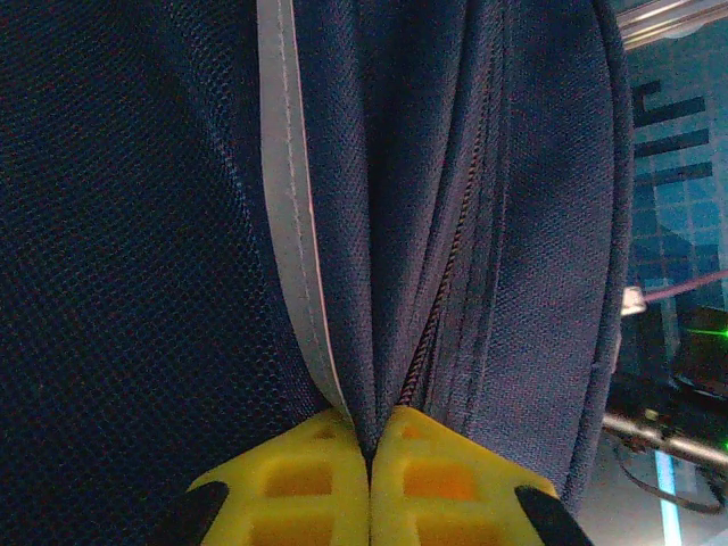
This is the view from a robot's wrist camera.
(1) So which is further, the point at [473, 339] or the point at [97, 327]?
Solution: point at [473, 339]
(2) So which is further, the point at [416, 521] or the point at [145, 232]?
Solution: point at [145, 232]
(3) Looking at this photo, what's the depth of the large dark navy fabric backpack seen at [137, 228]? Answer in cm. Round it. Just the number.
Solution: 10
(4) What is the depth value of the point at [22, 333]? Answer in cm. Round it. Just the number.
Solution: 9
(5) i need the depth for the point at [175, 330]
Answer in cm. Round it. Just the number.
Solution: 10
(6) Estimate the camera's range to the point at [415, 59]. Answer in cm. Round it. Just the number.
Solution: 10
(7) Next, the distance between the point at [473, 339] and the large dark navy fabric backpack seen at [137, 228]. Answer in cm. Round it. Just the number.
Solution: 9
